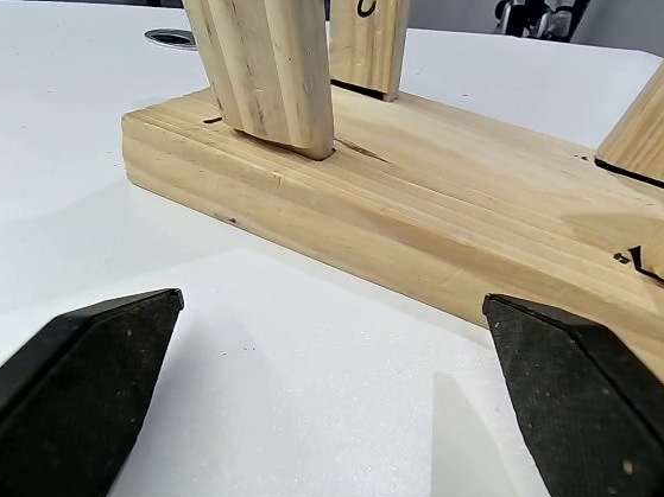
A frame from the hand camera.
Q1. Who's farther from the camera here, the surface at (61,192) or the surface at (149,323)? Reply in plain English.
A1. Of the surface at (61,192) and the surface at (149,323), the one with the larger depth is the surface at (61,192).

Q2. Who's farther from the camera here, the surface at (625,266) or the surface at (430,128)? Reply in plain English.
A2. Of the surface at (625,266) and the surface at (430,128), the one with the larger depth is the surface at (430,128).

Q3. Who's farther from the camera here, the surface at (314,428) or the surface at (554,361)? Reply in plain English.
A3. Of the surface at (314,428) and the surface at (554,361), the one with the larger depth is the surface at (314,428).

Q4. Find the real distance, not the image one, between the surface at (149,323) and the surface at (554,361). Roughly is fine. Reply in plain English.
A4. Straight-line distance, the surface at (149,323) to the surface at (554,361): 0.09 metres.

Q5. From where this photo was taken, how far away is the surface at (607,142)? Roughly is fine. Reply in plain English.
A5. Relative to the camera, the surface at (607,142) sits at a depth of 0.20 metres.

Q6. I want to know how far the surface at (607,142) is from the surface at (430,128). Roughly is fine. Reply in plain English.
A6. Taking depth into account, the surface at (607,142) and the surface at (430,128) are 0.10 metres apart.

